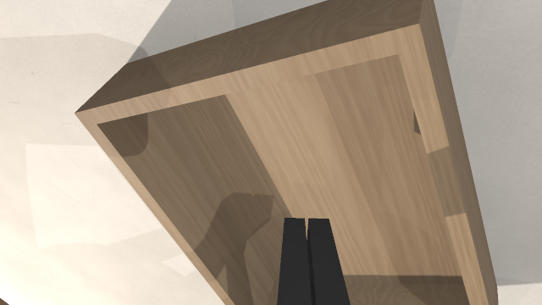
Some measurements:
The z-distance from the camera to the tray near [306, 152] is 14.5 centimetres.
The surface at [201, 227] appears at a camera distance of 16.3 centimetres.
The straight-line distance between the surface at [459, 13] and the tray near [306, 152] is 6.1 centimetres.
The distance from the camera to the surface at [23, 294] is 32.9 centimetres.
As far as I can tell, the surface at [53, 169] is 20.4 centimetres from the camera.
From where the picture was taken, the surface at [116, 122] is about 13.4 centimetres away.
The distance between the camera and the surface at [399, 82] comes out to 11.9 centimetres.
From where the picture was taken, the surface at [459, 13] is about 10.6 centimetres away.
